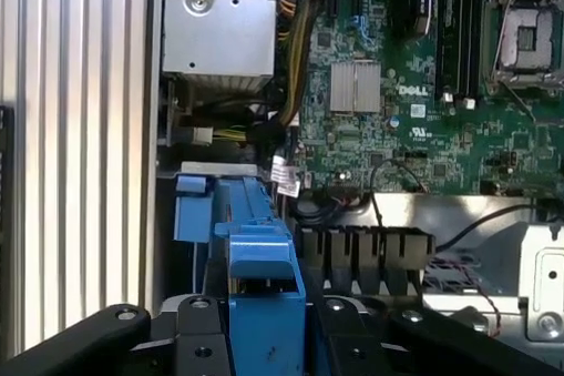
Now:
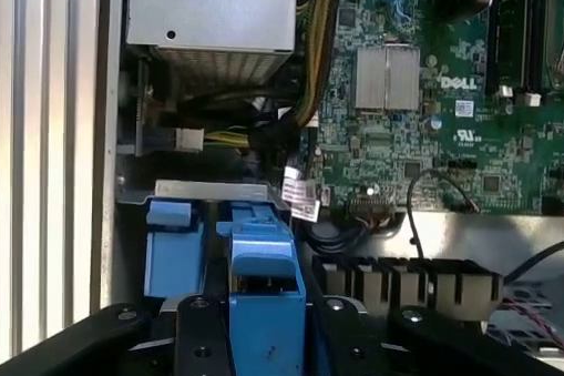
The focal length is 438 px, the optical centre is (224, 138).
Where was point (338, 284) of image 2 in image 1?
[312, 243]
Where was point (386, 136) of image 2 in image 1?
[355, 133]
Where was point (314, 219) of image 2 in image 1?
[295, 195]
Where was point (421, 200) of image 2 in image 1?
[383, 183]
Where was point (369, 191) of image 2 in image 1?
[342, 176]
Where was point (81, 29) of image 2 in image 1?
[113, 48]
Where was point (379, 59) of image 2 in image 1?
[349, 72]
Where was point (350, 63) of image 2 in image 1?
[327, 75]
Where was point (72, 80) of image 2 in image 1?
[106, 89]
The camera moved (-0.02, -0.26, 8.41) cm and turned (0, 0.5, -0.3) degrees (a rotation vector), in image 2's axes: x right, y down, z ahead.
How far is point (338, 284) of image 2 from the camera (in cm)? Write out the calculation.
Same point in image 1: (312, 243)
Lens distortion: small
Without the rotation = (312, 243) rotated by (0, -0.5, 0.3) degrees = (307, 243)
Shift in y = 243 - 284 = -41 px
Pixels from centre = 243 - 138 = 105 px
Depth = (focal length * move down - pixels from centre * move ahead) / shift = (438 * (-0.26) - 105 * 8.41) / (-41) = (-113.88 - 883.05) / (-41) = -996.93 / (-41) = 24.3 cm
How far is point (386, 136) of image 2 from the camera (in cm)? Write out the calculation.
Same point in image 1: (355, 133)
Lens distortion: small
Without the rotation = (355, 133) rotated by (0, -0.5, 0.3) degrees = (351, 134)
Shift in x = 351 - 386 = -35 px
Pixels from centre = 351 - 224 = 127 px
Depth = (focal length * move right - pixels from centre * move ahead) / shift = (438 * (-0.02) - 127 * 8.41) / (-35) = (-8.76 - 1068.07) / (-35) = -1076.83 / (-35) = 30.8 cm
